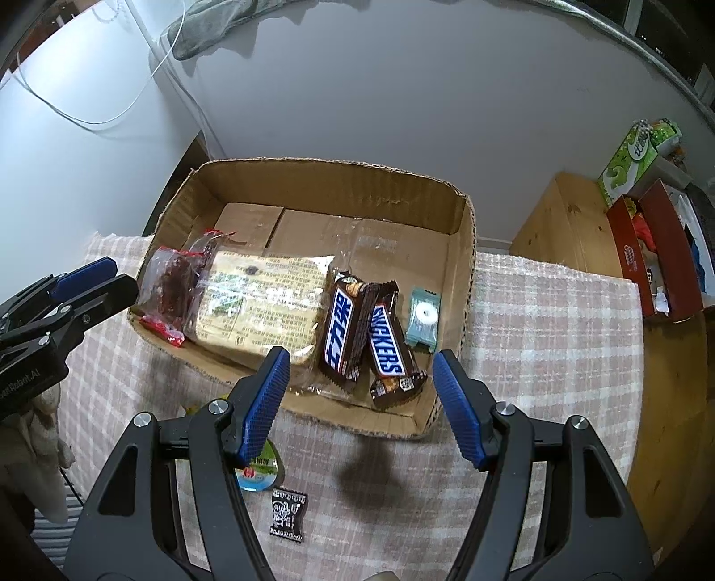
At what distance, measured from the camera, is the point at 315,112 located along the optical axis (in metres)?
0.541

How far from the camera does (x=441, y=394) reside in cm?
10.2

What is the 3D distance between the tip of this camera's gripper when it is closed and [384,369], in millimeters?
55

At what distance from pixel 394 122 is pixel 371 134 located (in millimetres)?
69

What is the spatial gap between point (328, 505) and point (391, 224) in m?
0.243

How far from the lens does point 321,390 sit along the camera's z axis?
192 millimetres

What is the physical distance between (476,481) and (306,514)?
0.453 feet

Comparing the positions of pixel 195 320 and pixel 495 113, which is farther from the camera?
pixel 495 113

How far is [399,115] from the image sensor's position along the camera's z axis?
525 millimetres

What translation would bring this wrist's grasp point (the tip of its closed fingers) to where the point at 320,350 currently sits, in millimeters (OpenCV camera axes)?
(-28, 11, 57)

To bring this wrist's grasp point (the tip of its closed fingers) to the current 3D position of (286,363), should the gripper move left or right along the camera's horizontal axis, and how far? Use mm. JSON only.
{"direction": "left", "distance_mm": 33}

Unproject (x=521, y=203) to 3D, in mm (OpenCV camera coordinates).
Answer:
(493, -239, 707)

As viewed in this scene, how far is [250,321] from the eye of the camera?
17.9cm

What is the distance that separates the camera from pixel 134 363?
0.738 ft

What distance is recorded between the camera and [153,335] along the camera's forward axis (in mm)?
177

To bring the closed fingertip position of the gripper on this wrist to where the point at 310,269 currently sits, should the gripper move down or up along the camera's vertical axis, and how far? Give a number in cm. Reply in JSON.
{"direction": "up", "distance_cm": 4.6}

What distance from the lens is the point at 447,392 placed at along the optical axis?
9.7cm

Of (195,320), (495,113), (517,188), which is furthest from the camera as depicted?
(517,188)

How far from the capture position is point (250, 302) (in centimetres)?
18.6

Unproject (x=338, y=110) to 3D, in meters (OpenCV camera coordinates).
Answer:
(-0.046, -0.386, 0.532)

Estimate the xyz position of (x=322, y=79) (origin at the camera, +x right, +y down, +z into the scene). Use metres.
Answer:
(-0.075, -0.420, 0.454)

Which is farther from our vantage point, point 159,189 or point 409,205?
point 159,189

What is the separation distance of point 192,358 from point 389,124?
59.7cm

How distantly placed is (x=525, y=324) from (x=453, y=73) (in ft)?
1.585

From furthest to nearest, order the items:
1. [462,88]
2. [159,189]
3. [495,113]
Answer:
[159,189] → [495,113] → [462,88]

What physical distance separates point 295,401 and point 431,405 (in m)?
0.085

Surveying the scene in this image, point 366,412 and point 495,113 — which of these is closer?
point 366,412
